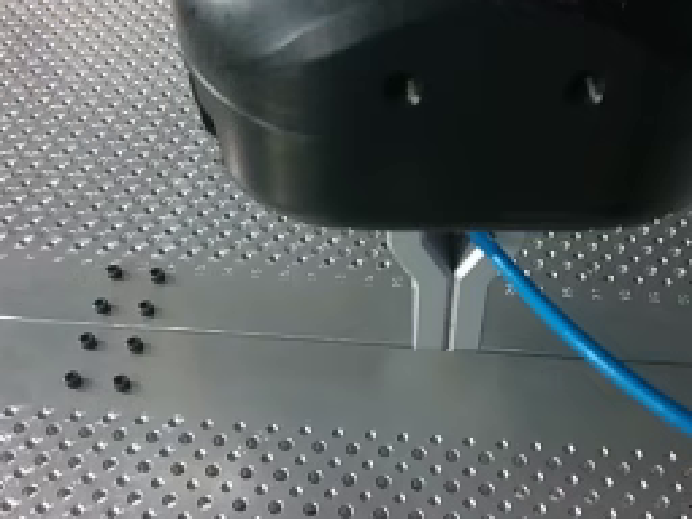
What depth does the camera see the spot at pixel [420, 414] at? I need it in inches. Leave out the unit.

19.7

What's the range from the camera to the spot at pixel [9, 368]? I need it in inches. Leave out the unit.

20.9

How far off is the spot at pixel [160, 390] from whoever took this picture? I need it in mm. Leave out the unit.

517

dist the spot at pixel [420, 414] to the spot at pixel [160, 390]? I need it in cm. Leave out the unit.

16.2

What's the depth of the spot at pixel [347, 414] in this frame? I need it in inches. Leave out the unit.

19.8

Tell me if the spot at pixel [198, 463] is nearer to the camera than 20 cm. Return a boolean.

False

